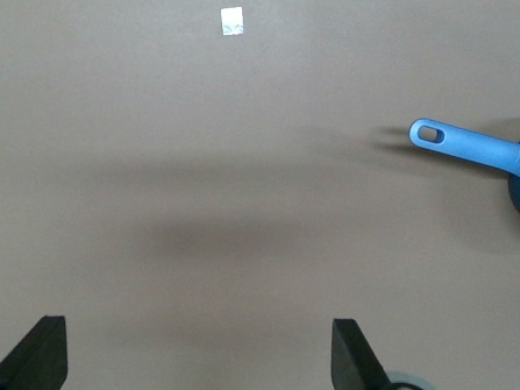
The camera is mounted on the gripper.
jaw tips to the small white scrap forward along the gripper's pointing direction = 38 centimetres.
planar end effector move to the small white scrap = Right: 1 centimetre, up: 19 centimetres.
